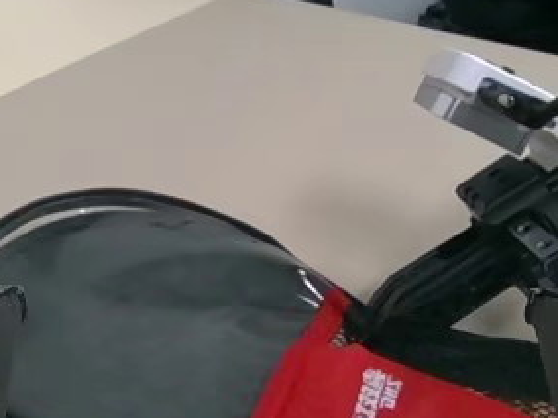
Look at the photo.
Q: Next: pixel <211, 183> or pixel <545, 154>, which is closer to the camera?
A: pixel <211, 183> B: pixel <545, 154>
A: B
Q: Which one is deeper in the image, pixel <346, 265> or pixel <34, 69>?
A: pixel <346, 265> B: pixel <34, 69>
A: B
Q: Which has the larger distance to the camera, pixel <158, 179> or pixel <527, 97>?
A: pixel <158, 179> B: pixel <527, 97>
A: A
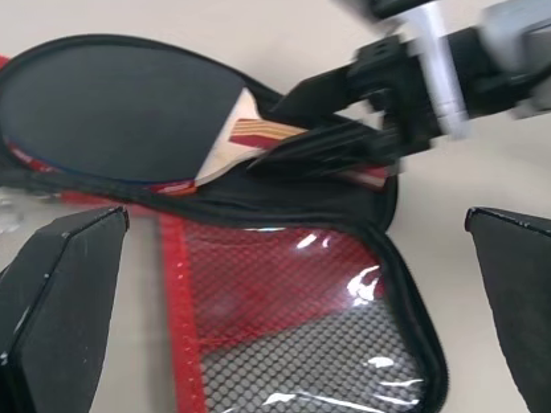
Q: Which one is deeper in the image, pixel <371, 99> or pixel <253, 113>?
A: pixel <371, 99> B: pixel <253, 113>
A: B
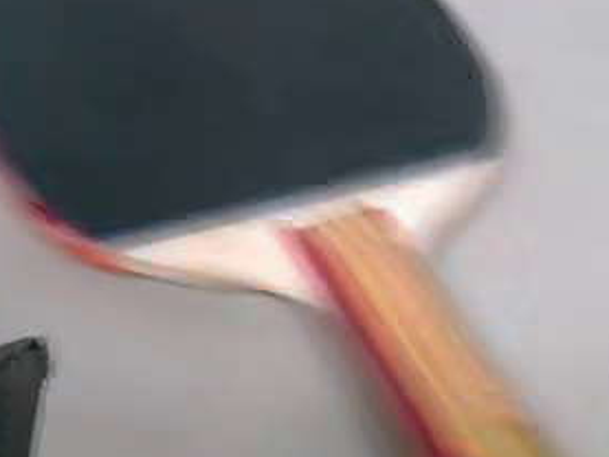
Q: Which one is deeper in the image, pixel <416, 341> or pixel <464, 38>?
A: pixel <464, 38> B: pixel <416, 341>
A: A
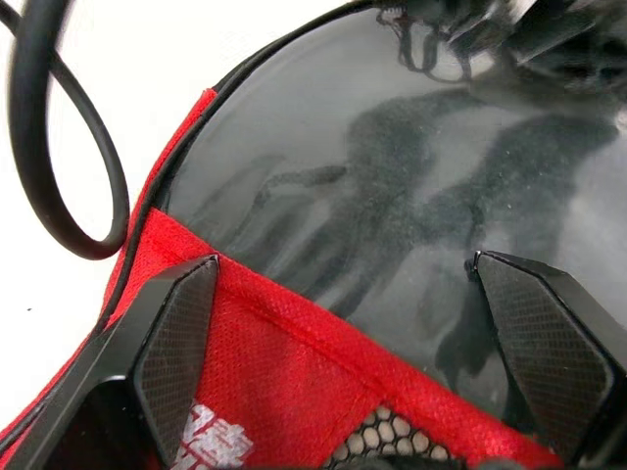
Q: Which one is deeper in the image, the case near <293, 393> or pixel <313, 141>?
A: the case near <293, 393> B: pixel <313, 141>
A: B
